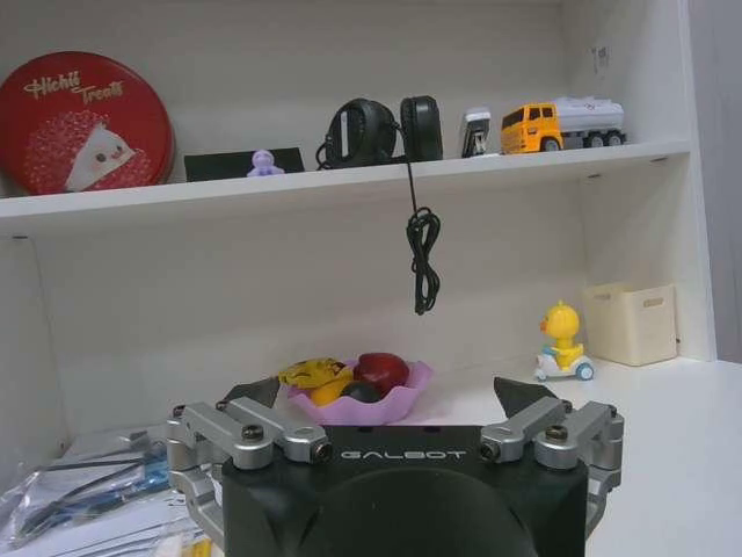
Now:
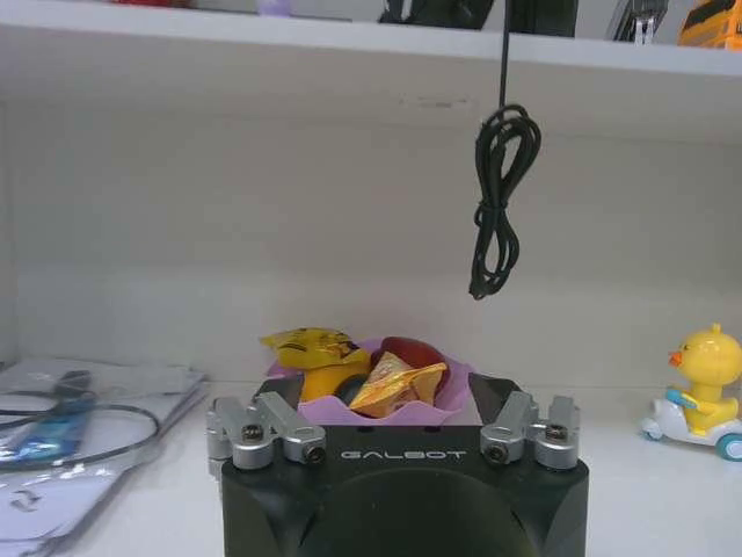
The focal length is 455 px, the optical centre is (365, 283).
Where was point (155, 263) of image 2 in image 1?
[174, 339]
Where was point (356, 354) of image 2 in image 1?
[344, 370]
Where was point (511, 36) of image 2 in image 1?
[411, 165]
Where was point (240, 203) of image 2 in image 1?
[232, 281]
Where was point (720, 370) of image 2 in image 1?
[568, 328]
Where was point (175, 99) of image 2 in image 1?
[184, 218]
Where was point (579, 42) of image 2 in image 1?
[448, 161]
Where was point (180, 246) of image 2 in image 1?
[191, 322]
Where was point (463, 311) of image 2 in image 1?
[405, 326]
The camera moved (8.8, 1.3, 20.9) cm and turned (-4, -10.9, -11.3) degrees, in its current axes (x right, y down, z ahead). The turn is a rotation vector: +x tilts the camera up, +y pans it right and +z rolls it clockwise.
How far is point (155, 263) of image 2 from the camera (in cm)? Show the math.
Match in image 1: (174, 339)
Lens distortion: small
Corrected for the turn = (174, 339) rotated by (4, 10.9, 11.3) degrees = (266, 277)
Parallax in x = 266 − 155 = 111 px
Pixels from centre = 266 − 365 = -99 px
Depth = (focal length × move right − pixels from centre × move ahead) / parallax = (455 × 8.8 − (-99) × 20.9) / 111 = (4004 − (-2069.1)) / 111 = 6073.1 / 111 = 54.7 cm
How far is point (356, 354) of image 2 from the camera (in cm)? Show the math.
Match in image 1: (344, 370)
Lens distortion: small
Corrected for the turn = (344, 370) rotated by (4, 10.9, 11.3) degrees = (417, 341)
Parallax in x = 417 − 356 = 61 px
Pixels from centre = 417 − 365 = 52 px
Depth = (focal length × move right − pixels from centre × move ahead) / parallax = (455 × 8.8 − 52 × 20.9) / 61 = (4004 − 1086.8) / 61 = 2917.2 / 61 = 47.8 cm
